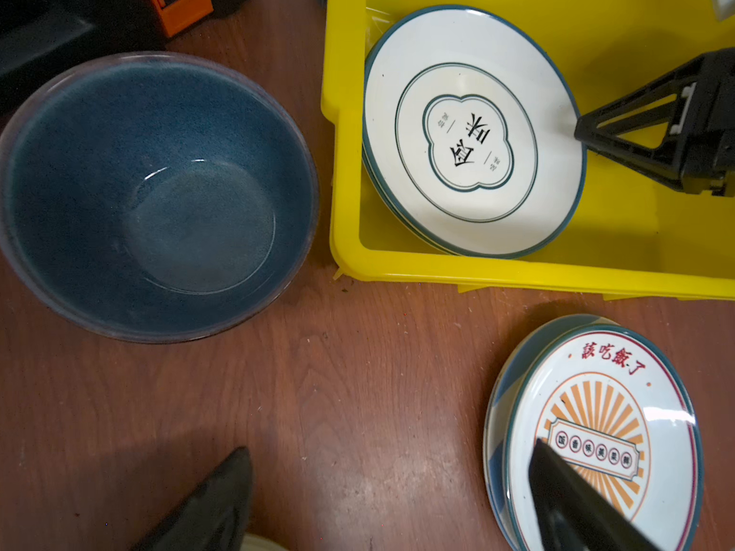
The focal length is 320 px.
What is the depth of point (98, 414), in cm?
19.2
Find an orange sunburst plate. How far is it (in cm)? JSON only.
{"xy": [596, 425], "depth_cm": 27.4}
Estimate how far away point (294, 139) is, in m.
0.180
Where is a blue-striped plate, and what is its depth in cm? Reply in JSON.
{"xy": [497, 425], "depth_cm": 24.1}
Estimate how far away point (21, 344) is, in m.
0.186
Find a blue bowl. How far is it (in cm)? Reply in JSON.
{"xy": [156, 197], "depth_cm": 20.8}
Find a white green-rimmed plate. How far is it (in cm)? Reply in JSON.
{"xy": [472, 133], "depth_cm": 27.4}
